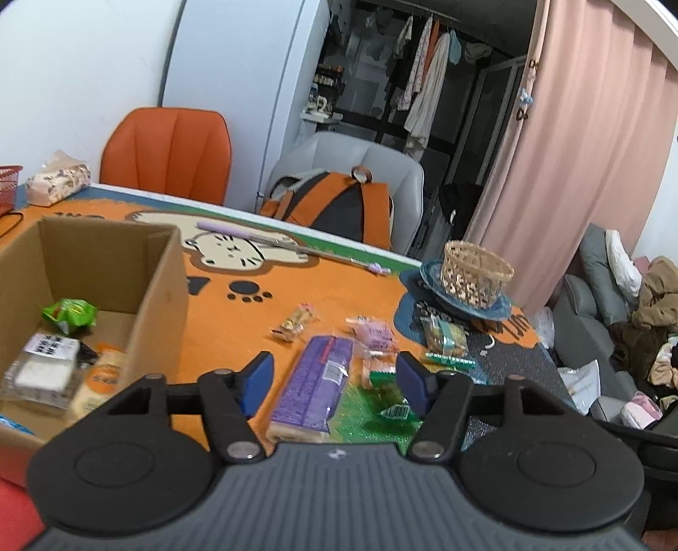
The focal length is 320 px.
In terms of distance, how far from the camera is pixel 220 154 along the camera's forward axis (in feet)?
3.067

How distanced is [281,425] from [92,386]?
133 mm

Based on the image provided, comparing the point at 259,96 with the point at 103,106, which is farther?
the point at 259,96

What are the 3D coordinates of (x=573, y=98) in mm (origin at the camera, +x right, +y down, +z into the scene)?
(1284, -996, 1120)

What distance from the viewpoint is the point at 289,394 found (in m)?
0.223

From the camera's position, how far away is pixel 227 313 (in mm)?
315

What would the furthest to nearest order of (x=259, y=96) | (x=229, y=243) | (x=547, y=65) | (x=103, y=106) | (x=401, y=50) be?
(x=401, y=50), (x=547, y=65), (x=259, y=96), (x=103, y=106), (x=229, y=243)

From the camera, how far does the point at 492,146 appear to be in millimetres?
2150

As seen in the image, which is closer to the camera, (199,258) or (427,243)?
(199,258)

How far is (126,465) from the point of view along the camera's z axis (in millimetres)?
46

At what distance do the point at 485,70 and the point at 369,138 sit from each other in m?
1.443

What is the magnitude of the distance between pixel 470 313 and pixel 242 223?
39.0cm

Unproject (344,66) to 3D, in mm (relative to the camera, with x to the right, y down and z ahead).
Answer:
(85, -2215, 2697)

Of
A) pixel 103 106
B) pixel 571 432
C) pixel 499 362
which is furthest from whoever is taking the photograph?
pixel 103 106

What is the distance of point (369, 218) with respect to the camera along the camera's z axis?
77.4cm

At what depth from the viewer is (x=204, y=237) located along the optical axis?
1.445 feet

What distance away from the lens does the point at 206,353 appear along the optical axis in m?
0.260

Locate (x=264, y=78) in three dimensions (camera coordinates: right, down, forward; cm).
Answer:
(-25.0, -70.9, 91.3)

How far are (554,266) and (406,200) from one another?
4.685 ft

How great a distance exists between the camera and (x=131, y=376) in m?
0.113

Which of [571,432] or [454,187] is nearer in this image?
[571,432]

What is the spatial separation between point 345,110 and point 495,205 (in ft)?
6.904

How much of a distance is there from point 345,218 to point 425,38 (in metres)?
2.113
